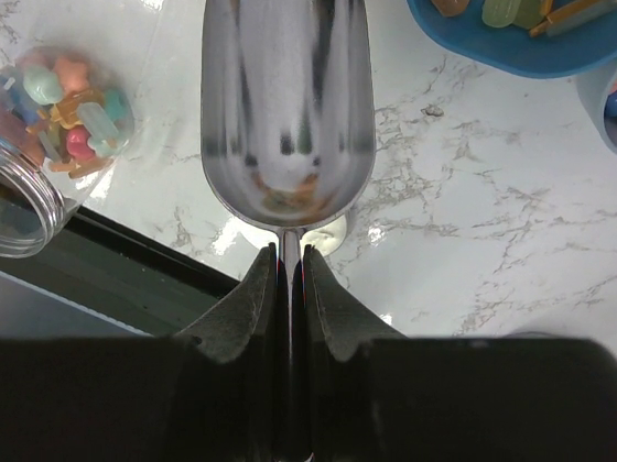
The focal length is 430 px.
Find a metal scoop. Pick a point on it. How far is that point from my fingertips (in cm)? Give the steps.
Where the fingertips would meet: at (292, 259), depth ~ 14.9 cm
Metal scoop: at (289, 127), depth ~ 10.5 cm
Forward = object depth - fingertip depth = 10.5 - 14.9 = -4.4 cm
Right of the fingertips ~ 0.0 cm
Down from the fingertips ~ -3.8 cm
Total distance = sqrt(forward**2 + right**2 + down**2) = sqrt((-4.4)**2 + 0.0**2 + (-3.8)**2) = 5.8 cm
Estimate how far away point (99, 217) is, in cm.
36.8
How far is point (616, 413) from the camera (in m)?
0.030
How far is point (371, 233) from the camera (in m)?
0.324
